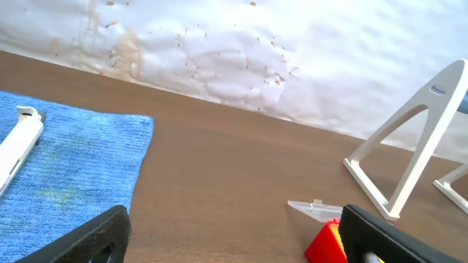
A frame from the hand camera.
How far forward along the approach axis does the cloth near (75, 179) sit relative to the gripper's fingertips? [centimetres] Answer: Around 15.0 cm
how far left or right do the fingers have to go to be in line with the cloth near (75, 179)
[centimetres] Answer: Left 20.1 cm
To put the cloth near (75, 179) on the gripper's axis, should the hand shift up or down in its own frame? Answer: Down
